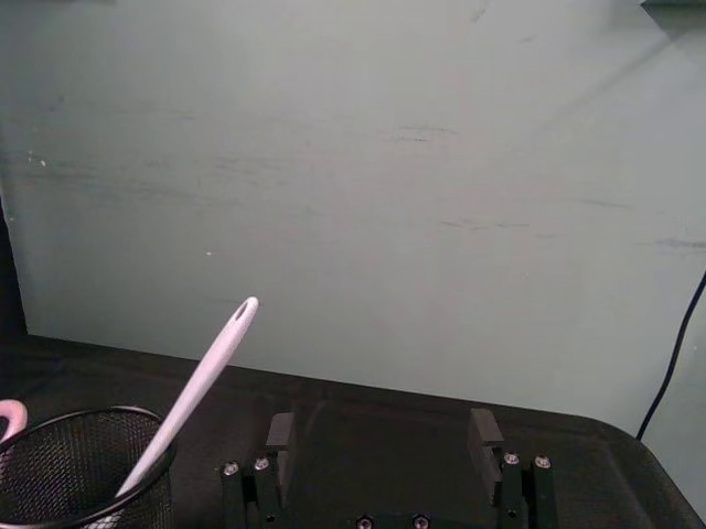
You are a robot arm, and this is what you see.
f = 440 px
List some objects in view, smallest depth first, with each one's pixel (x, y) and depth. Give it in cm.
white utensil: [217, 355]; 23.7 cm
black mesh basket: [67, 471]; 25.2 cm

